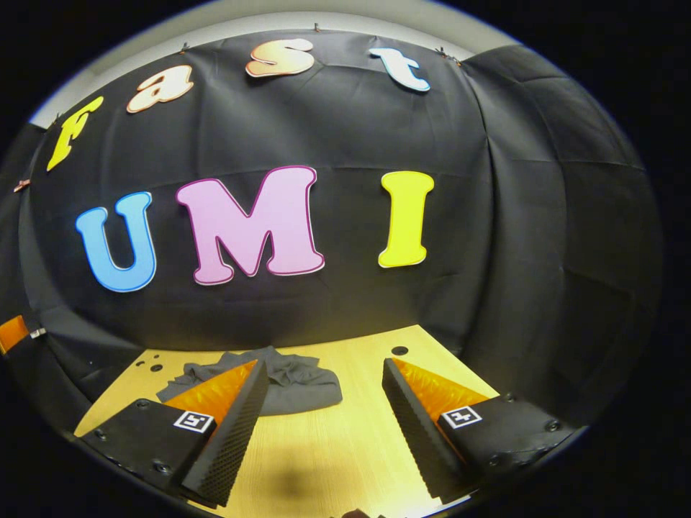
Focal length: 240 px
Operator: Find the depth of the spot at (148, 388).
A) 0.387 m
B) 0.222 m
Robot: A)
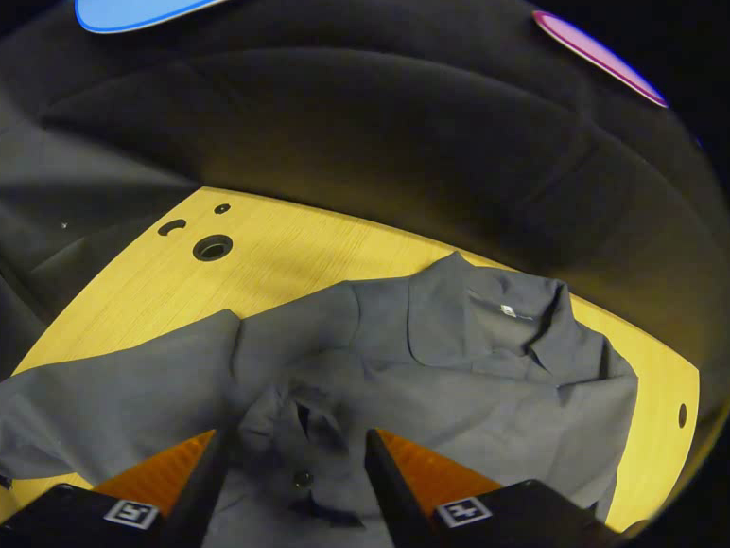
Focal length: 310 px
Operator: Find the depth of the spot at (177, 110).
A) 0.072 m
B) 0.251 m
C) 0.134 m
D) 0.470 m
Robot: B)
